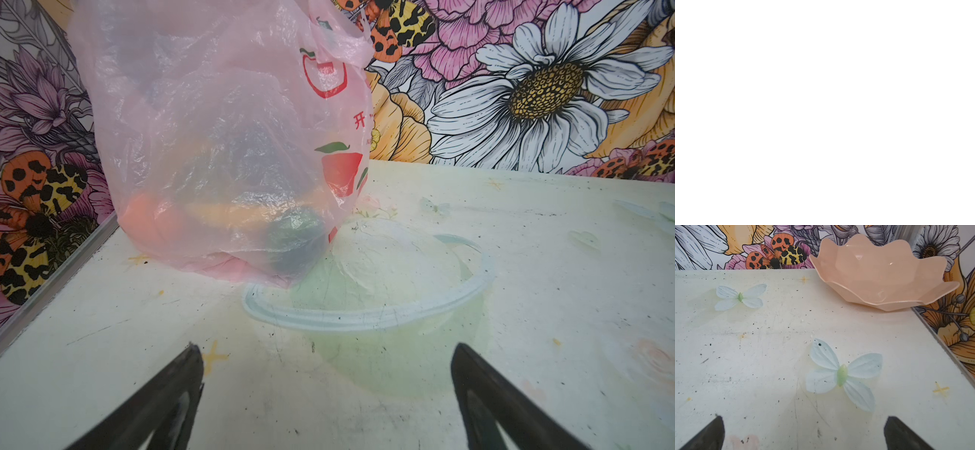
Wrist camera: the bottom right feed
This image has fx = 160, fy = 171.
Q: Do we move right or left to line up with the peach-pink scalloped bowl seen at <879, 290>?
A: Easy: right.
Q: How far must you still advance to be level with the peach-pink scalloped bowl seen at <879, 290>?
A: It's 287 millimeters.
